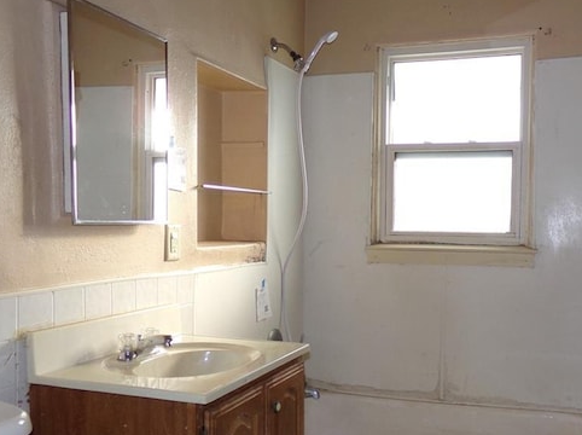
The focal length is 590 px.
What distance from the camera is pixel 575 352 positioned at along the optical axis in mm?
2526

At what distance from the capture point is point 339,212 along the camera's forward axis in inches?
112

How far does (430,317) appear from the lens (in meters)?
2.71

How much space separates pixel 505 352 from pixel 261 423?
1.57 m

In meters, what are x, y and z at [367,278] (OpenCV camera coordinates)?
(0.36, 0.29, 2.81)

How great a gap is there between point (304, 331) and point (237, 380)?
1.65 meters

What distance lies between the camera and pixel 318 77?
2.88 m

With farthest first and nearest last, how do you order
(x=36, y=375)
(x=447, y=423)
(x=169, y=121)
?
(x=447, y=423) → (x=169, y=121) → (x=36, y=375)

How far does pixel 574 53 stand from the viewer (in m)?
2.50

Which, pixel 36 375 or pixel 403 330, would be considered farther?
pixel 403 330

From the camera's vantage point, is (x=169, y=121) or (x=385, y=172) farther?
(x=385, y=172)

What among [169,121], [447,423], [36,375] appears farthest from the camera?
[447,423]

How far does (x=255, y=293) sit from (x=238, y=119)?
728 mm

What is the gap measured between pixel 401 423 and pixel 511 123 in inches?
56.1

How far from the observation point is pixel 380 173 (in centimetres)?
283

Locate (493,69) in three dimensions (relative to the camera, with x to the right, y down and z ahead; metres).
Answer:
(0.92, -0.68, 2.70)

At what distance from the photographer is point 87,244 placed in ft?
4.92

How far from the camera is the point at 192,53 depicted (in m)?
1.94

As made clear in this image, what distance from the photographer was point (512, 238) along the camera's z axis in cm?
265

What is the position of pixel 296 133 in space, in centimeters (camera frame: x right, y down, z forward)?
(3, -39, 278)

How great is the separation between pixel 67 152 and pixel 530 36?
2.07 m

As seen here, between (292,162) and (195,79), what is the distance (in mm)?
869

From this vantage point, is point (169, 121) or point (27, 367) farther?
point (169, 121)
